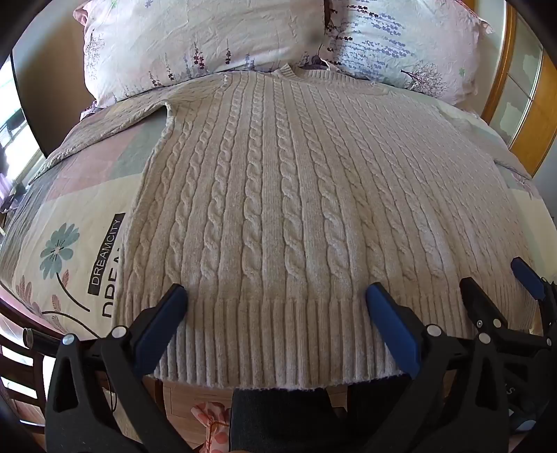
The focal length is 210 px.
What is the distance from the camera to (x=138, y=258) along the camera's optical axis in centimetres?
12.0

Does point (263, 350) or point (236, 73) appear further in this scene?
point (236, 73)

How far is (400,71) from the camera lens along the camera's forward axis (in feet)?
1.051

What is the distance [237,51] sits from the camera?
11.61 inches

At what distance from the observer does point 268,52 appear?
1.000ft

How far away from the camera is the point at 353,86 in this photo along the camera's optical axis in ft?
1.057

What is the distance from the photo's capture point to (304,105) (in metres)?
0.247

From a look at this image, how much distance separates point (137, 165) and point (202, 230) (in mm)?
129

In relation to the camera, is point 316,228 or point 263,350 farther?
point 316,228

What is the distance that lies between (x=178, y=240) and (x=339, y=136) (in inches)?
7.13

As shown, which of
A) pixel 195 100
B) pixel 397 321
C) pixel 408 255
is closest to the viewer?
pixel 397 321

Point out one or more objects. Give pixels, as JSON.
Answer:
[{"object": "cream cable-knit sweater", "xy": [278, 194]}, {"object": "patterned quilt", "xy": [70, 244]}]

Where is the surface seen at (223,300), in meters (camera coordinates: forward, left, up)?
(0.110, 0.029, -0.039)

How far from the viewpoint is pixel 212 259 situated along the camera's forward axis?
12.4cm

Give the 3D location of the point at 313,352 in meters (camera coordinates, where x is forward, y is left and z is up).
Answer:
(0.095, -0.018, -0.062)

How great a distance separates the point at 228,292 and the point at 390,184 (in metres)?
0.151

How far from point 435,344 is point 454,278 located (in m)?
0.088

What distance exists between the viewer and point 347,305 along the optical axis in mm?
107
